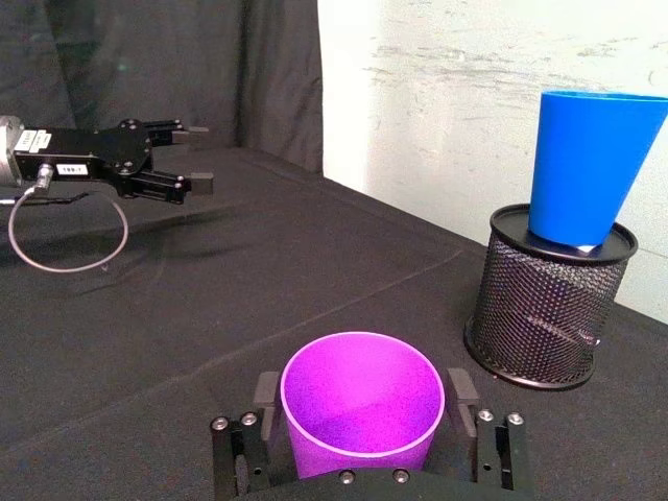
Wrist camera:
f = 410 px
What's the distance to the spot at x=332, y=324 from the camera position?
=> 0.328 m
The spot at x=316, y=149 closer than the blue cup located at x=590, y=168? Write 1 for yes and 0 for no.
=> 0
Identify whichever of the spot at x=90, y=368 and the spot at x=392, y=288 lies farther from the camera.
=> the spot at x=392, y=288
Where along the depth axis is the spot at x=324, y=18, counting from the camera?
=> 0.871 m
